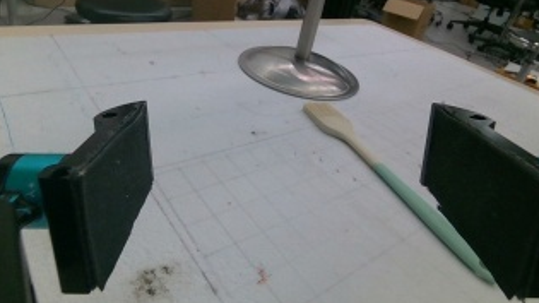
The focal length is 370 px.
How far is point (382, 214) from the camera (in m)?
0.256
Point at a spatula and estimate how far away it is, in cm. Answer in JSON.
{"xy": [322, 113], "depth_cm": 35.9}
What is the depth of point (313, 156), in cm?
30.3
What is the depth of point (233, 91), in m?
0.381
